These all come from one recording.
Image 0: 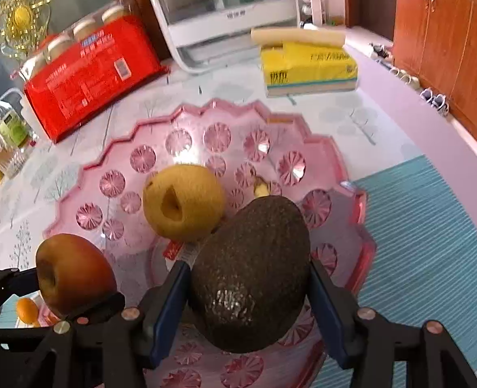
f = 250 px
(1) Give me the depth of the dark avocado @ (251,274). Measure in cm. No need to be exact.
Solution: Roughly 10 cm
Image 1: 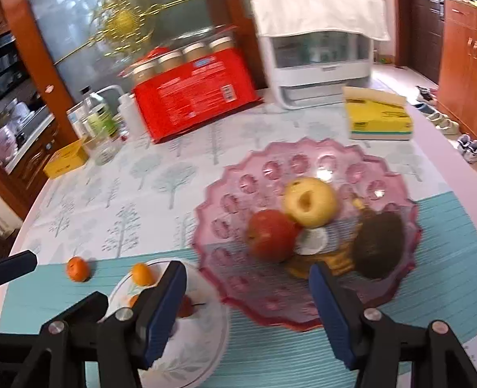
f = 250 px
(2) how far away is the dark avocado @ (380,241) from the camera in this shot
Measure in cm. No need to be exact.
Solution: Roughly 20 cm
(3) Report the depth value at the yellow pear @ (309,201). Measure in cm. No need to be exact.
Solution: Roughly 31 cm
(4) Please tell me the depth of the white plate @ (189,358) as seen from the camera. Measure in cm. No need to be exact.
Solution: Roughly 25 cm
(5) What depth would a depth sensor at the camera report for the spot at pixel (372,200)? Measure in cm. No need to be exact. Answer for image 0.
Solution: Roughly 21 cm
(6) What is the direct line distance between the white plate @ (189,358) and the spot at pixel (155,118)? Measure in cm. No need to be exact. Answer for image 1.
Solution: Roughly 51 cm
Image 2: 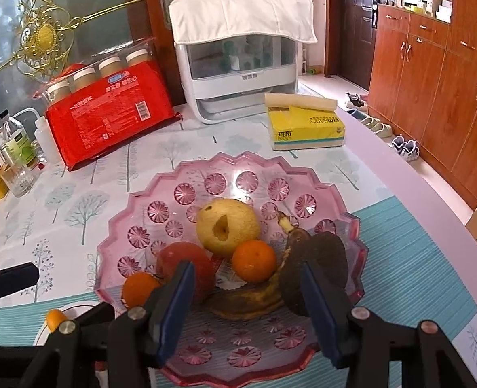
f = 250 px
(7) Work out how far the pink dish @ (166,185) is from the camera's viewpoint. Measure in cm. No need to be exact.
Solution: Roughly 31 cm
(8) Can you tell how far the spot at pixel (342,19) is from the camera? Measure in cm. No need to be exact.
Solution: Roughly 231 cm
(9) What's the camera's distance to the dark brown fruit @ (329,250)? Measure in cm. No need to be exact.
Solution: Roughly 19 cm
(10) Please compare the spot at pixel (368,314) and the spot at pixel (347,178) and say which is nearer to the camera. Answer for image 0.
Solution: The spot at pixel (368,314)
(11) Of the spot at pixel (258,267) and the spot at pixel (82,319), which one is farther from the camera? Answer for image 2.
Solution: The spot at pixel (258,267)
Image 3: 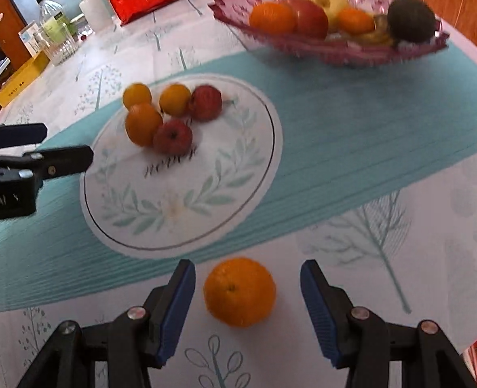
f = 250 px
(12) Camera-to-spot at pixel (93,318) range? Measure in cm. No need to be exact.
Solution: Roughly 15 cm
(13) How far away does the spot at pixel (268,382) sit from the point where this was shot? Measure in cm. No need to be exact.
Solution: Roughly 12 cm
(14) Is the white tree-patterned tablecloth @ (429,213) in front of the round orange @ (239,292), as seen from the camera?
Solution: No
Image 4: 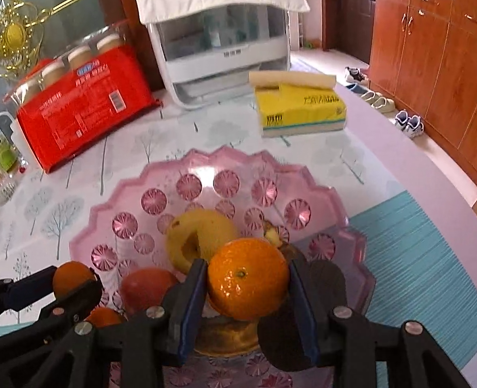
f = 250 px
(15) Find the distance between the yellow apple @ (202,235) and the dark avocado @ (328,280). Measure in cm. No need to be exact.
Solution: Roughly 11 cm
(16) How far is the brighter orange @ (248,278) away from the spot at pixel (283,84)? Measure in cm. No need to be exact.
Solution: Roughly 32 cm
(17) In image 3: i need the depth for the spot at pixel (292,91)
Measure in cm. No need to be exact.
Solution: Roughly 22 cm
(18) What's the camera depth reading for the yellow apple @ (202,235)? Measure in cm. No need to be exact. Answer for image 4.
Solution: Roughly 21 cm
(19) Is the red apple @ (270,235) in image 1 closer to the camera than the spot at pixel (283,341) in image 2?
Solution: No
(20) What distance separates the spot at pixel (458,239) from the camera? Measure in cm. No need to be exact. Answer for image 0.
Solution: Roughly 16 cm
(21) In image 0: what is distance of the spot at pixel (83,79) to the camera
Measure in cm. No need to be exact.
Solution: Roughly 38 cm
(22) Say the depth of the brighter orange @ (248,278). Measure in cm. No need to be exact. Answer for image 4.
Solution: Roughly 10 cm
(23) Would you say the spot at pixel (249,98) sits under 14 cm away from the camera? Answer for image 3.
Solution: No
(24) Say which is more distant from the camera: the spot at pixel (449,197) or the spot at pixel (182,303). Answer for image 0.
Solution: The spot at pixel (449,197)
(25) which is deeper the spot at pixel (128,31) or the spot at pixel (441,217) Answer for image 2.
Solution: The spot at pixel (128,31)
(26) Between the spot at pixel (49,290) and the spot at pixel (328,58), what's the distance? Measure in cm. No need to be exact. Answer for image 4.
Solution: Roughly 303 cm
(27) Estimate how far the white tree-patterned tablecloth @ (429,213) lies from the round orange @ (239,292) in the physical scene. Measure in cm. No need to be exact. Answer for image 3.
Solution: Roughly 15 cm
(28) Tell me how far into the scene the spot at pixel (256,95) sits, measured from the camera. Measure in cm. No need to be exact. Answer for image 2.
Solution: Roughly 52 cm
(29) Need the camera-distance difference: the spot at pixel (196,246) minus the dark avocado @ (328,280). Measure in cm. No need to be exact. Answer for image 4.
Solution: Roughly 7 cm
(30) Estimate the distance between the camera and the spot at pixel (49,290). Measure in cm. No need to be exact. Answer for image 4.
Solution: Roughly 13 cm
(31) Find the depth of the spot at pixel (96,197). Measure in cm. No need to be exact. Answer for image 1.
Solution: Roughly 52 cm
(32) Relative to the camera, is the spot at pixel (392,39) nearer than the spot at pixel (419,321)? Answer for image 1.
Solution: No
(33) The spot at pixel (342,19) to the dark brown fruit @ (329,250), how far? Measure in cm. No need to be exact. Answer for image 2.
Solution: Roughly 330 cm
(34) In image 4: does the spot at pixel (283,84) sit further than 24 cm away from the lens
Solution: Yes
